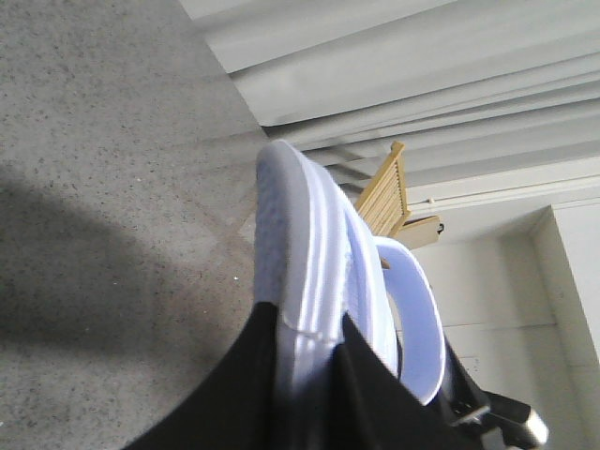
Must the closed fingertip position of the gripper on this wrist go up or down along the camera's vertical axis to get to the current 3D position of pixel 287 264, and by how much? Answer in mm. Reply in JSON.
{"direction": "up", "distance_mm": 20}

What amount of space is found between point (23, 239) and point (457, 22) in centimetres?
66.4

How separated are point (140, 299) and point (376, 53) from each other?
55.6 cm

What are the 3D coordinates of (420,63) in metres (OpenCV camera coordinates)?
(0.204, -0.243, 0.791)

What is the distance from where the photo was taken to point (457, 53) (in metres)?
0.775

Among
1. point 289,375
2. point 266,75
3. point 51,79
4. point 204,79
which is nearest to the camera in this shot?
point 289,375

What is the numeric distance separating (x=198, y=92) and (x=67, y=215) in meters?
0.331

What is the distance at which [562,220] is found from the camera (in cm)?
144.3

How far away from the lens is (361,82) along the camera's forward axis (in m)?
0.829

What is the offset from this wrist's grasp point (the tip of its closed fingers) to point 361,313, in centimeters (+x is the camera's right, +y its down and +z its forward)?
(1.8, -0.1, 2.1)

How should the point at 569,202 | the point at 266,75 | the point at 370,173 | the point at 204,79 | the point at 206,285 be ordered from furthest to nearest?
1. the point at 569,202
2. the point at 370,173
3. the point at 266,75
4. the point at 204,79
5. the point at 206,285

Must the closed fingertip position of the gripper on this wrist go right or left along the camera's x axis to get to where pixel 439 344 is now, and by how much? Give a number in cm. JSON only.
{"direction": "right", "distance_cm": 7.0}

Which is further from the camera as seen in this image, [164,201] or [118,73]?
[164,201]

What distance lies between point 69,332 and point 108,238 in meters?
0.086

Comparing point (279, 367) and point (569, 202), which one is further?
point (569, 202)

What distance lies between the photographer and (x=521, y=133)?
1.058m

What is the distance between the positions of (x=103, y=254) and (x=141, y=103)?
0.175m

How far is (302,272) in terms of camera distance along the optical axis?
97mm

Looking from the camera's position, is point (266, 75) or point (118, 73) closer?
point (118, 73)

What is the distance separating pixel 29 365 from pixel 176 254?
21.8cm

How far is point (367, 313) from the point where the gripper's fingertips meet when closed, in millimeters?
29

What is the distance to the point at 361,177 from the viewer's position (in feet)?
4.006

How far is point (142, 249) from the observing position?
0.438 meters

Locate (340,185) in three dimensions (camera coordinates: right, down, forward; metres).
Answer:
(0.109, -0.057, 1.249)

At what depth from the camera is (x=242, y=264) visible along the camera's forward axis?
70.2cm

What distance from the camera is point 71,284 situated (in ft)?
1.117

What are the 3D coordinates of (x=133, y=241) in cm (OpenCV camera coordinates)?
(-15.4, 3.2, 42.7)
